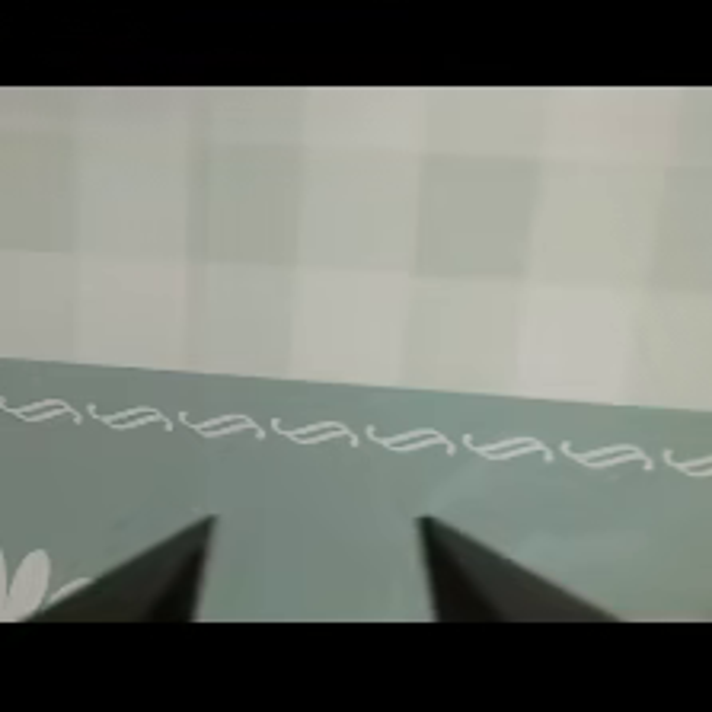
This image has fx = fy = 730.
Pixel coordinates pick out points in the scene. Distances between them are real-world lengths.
The distance of point (608, 448) from point (477, 148) is about 119 millimetres.
Measured point to point, point (413, 560) and point (177, 279) are 142 millimetres apart.
Point (608, 448) lies at roughly 277 millimetres from the camera.
The picture puts point (646, 493) at a depth of 280 millimetres.
The distance from point (429, 454) to point (646, 493) is 82 millimetres.
Along the camera's viewing axis, point (525, 205) is 267 millimetres out.
